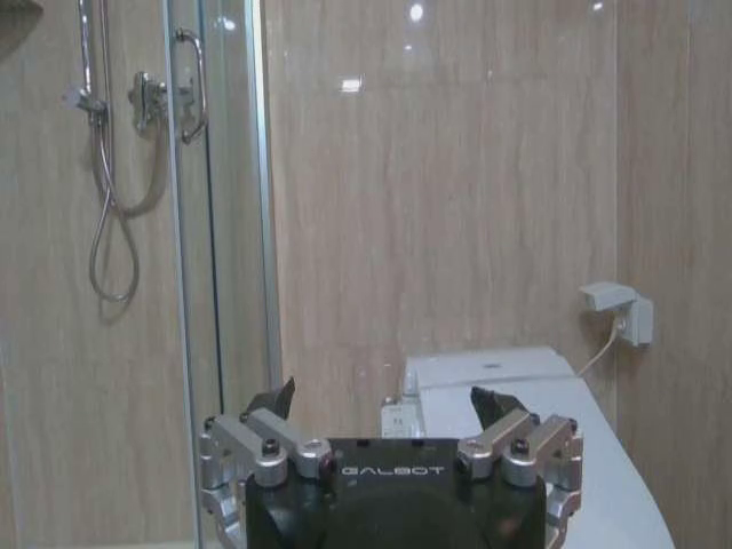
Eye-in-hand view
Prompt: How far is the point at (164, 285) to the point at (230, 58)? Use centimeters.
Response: roughly 57.4 centimetres

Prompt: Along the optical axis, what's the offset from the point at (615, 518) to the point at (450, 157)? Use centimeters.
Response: roughly 52.8 centimetres

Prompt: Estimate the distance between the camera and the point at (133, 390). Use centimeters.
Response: roughly 119.7 centimetres

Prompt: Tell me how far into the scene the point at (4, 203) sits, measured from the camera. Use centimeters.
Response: roughly 118.7 centimetres

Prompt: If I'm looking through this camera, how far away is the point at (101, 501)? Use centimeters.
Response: roughly 120.1 centimetres

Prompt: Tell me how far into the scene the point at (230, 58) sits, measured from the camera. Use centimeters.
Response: roughly 111.6 centimetres

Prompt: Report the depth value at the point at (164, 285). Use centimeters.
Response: roughly 118.8 centimetres

